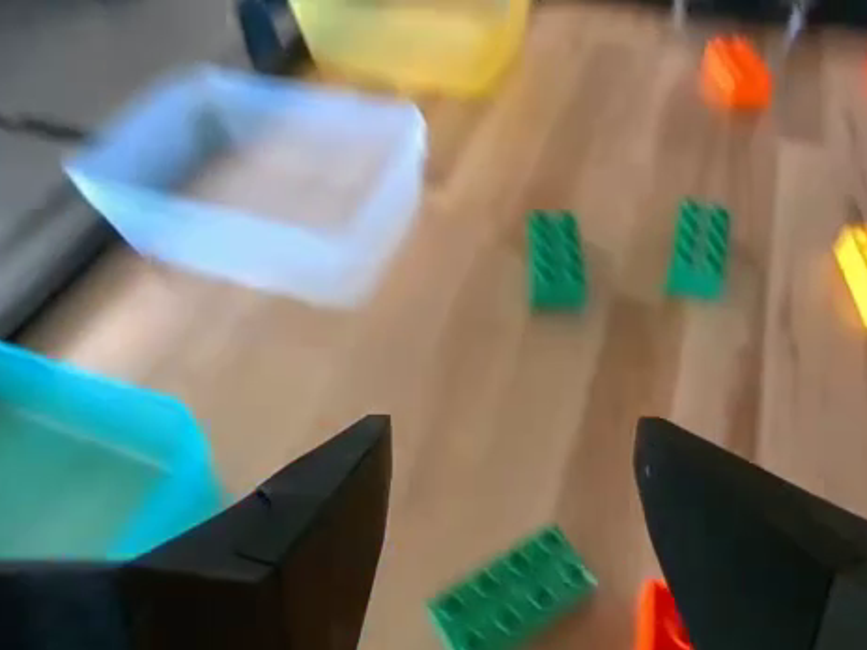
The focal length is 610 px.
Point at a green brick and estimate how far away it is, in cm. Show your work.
Position in the image: (509, 600)
Edge pixels: (489, 564), (533, 634)
Span in pixels = √((533 − 489)² + (634 − 564)²) = 83 px
Physical span ≈ 3.0 cm
Distance = focal length × physical span ÷ span in pixels = 610 × 3.0 ÷ 83 = 22.0 cm
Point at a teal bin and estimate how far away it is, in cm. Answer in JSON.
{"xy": [40, 464], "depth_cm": 30.2}
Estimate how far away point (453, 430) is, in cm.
30.8
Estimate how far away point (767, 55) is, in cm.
52.8
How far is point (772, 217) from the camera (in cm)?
39.8
